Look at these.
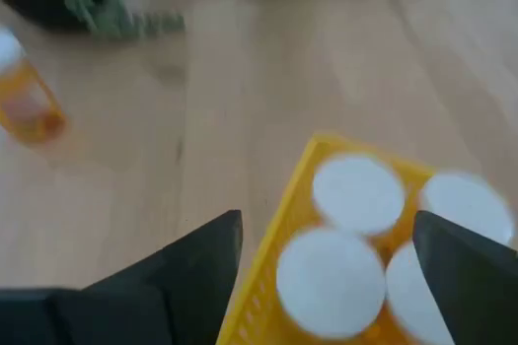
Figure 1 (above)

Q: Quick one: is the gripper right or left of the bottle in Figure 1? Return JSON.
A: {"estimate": "right"}
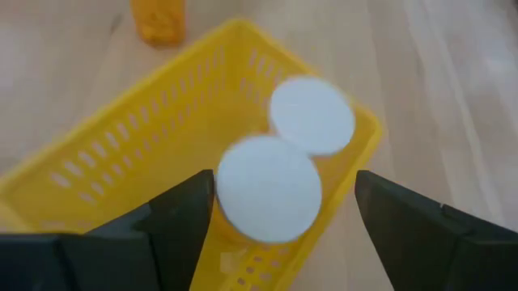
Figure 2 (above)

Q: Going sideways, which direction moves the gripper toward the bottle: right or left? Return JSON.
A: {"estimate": "left"}
